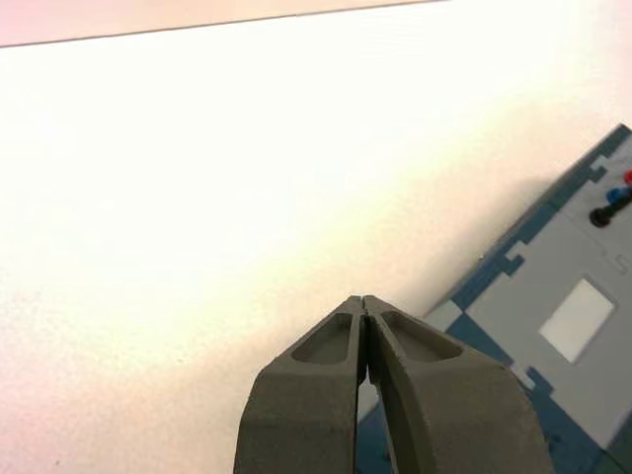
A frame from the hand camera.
> Is point x=381, y=308 nearer than 3 inches to the camera or not? Write 1 for yes and 0 for no.
0
> Please tell me the depth of point x=202, y=169 as seen from the camera.
About 14.2 inches from the camera.
> Let me know the depth of point x=206, y=345.
Roughly 12.1 inches.
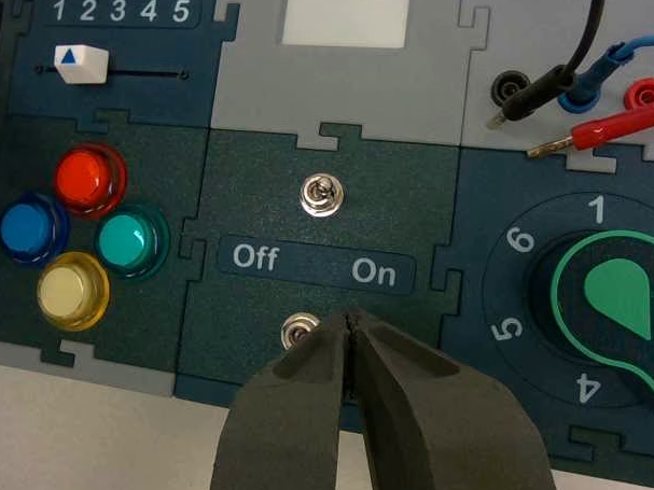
> Is point x=253, y=72 nearer than 3.1 inches to the camera or not? Write 1 for yes and 0 for no.
0
> Please tell me the depth of point x=241, y=259 as seen from the camera.
About 7.1 inches from the camera.
> Let me know the depth of point x=145, y=388.
Roughly 7.2 inches.
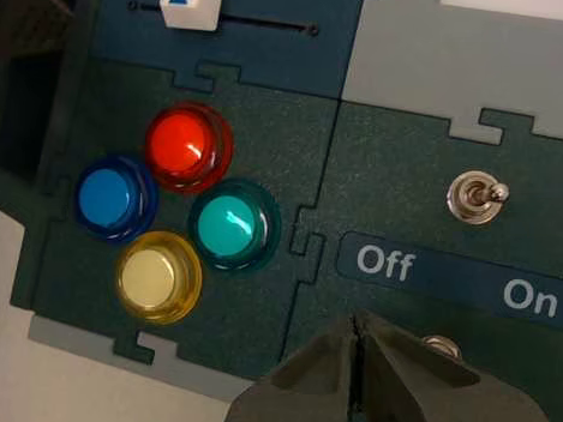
> Is point x=309, y=259 nearer than 3 inches to the camera or not? Write 1 for yes and 0 for no.
0
> Please tell me the depth of point x=269, y=257 as seen from the camera.
About 6.8 inches from the camera.
> Let me know the depth of point x=418, y=416.
Roughly 3.0 inches.
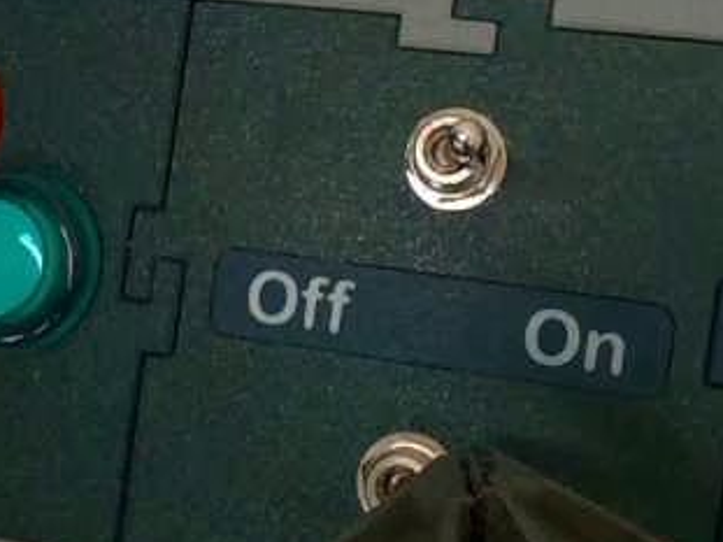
> Is point x=321, y=94 nearer than 4 inches to the camera or not? Write 1 for yes and 0 for no.
0
> Please tell me the depth of point x=256, y=298 as seen from the camera.
About 6.7 inches from the camera.
> Let me know the depth of point x=584, y=459.
Roughly 6.1 inches.
